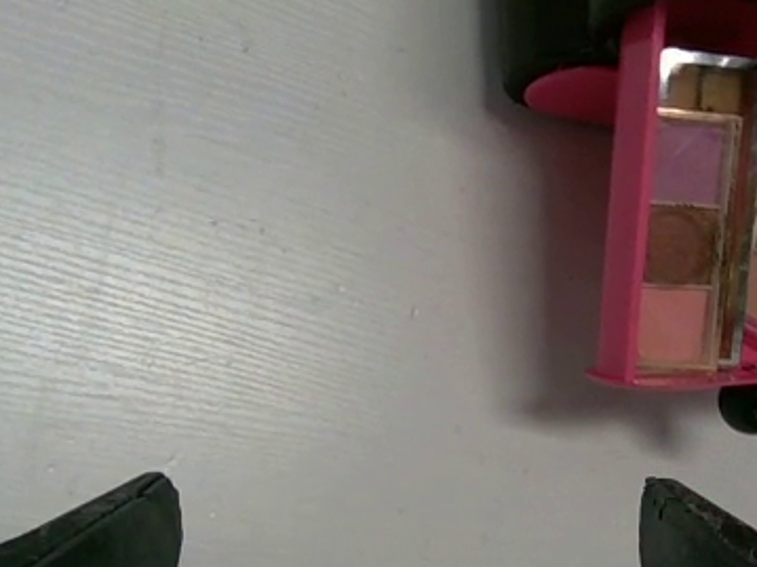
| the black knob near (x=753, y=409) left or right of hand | Right. |
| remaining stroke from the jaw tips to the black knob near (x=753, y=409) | 5.9 in. |
